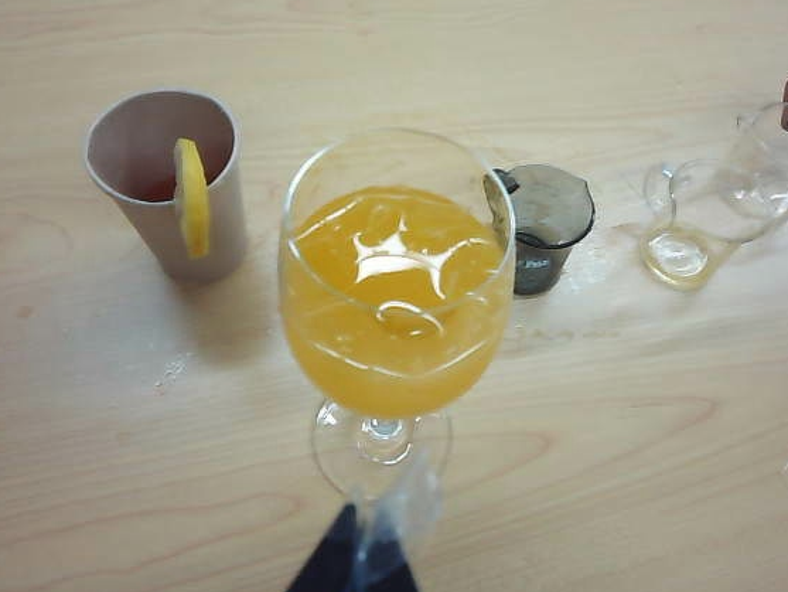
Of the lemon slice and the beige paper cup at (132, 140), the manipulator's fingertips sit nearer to the lemon slice.
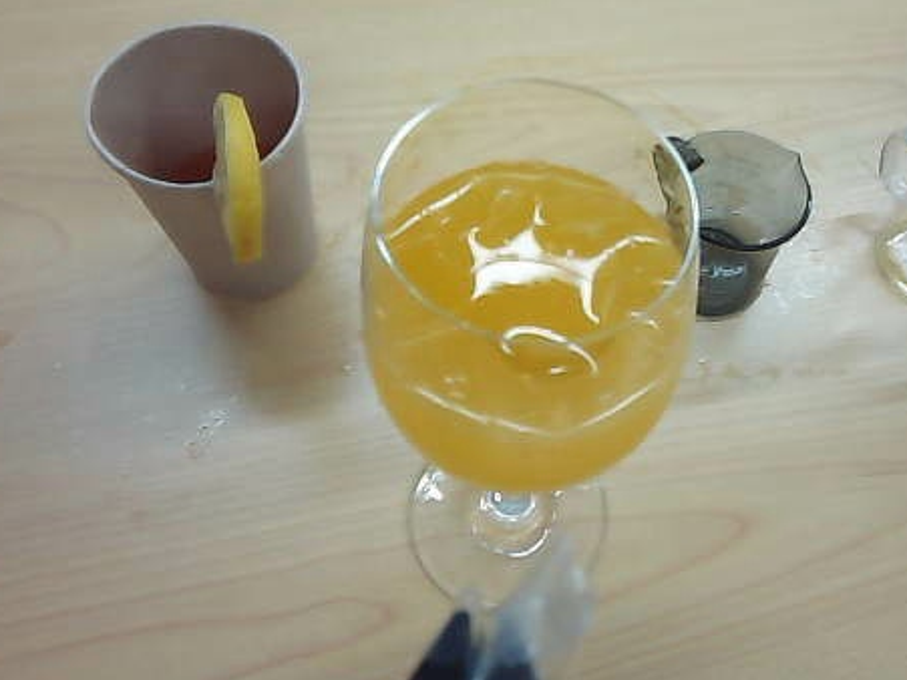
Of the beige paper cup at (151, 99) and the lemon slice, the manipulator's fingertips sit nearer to the lemon slice.
